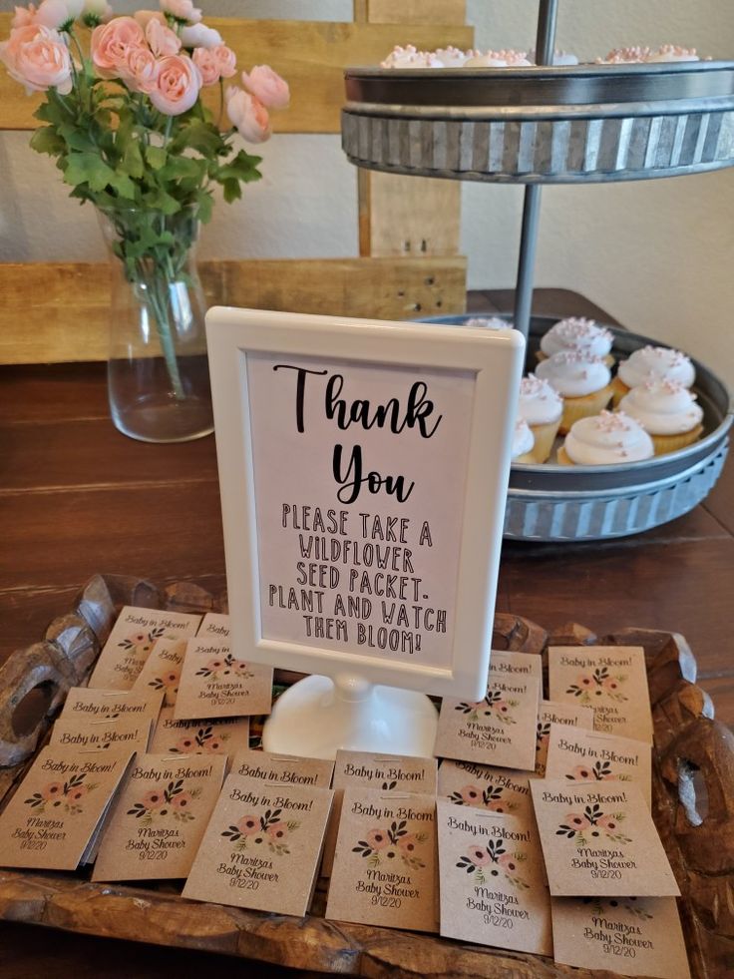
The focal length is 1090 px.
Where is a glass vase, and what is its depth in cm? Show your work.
Position in the image: (156, 328)
Edge pixels: (144, 211), (166, 440)
Span in the image = sqrt((166 - 144)**2 + (440 - 211)**2) = 230 px
Real span ~ 18.5 cm
Depth = focal length * real span / span in the image = 1090 * 18.5 / 230 = 87.7 cm
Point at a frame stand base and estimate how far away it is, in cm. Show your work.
Position in the image: (350, 720)
Edge pixels: (268, 718), (436, 720)
Span in the image = sqrt((436 - 268)**2 + (720 - 718)**2) = 168 px
Real span ~ 8.3 cm
Depth = focal length * real span / span in the image = 1090 * 8.3 / 168 = 53.9 cm
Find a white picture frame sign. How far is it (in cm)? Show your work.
Position in the image: (398, 478)
Edge pixels: (335, 319), (395, 685)
Span in the image = sqrt((395 - 335)**2 + (685 - 319)**2) = 371 px
Real span ~ 15.8 cm
Depth = focal length * real span / span in the image = 1090 * 15.8 / 371 = 46.4 cm
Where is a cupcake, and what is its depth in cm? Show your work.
Position in the image: (605, 441)
Edge pixels: (558, 449), (649, 437)
Span in the image = sqrt((649 - 558)**2 + (449 - 437)**2) = 92 px
Real span ~ 6.4 cm
Depth = focal length * real span / span in the image = 1090 * 6.4 / 92 = 75.8 cm
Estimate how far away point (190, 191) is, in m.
0.796
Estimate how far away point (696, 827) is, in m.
0.483
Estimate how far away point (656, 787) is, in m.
0.514
